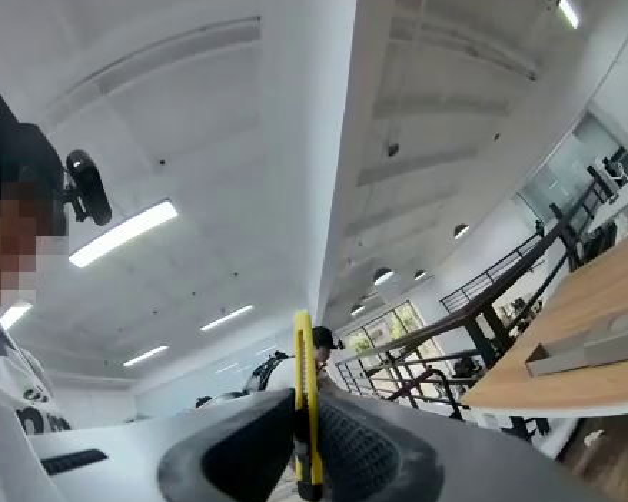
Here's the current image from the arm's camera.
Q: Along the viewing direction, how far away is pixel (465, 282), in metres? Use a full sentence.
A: Relative to the camera, pixel (465, 282) sits at a depth of 7.335 metres.
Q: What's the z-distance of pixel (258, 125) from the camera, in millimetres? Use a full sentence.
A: The z-distance from the camera to pixel (258, 125) is 2405 millimetres.
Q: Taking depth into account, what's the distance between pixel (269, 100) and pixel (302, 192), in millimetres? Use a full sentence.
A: Going straight from pixel (269, 100) to pixel (302, 192) covers 1028 millimetres.
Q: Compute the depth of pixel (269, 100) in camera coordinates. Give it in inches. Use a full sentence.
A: Pixel (269, 100) appears at a camera distance of 80.3 inches.
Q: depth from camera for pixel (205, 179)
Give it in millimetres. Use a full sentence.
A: Pixel (205, 179) sits 2624 millimetres from the camera.
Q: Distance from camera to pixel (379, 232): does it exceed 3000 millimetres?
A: Yes
